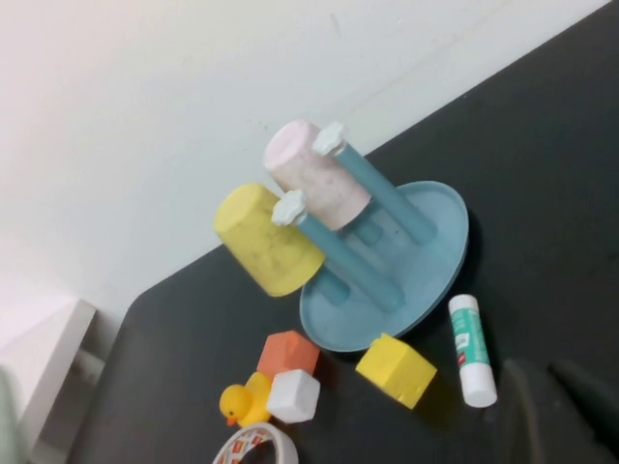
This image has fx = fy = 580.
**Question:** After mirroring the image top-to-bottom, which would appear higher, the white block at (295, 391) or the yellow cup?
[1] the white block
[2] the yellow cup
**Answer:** 1

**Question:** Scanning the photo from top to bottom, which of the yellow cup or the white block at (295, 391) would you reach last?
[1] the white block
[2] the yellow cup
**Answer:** 1

